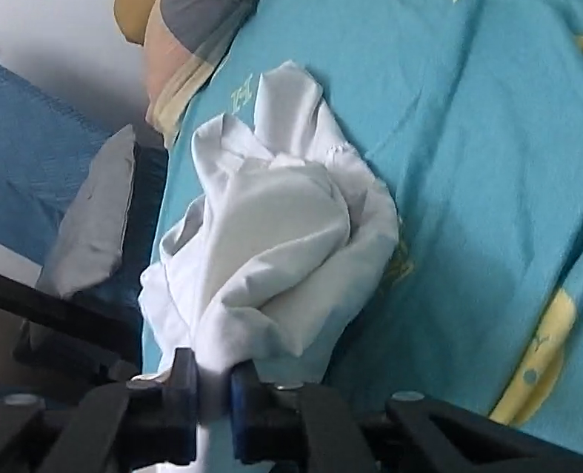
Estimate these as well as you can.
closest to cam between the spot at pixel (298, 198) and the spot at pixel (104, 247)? That's the spot at pixel (298, 198).
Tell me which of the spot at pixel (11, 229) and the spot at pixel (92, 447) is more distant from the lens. The spot at pixel (11, 229) is deeper.
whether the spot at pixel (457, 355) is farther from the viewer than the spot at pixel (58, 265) no
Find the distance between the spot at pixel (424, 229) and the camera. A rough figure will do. Roughly 0.29 m from the viewpoint.
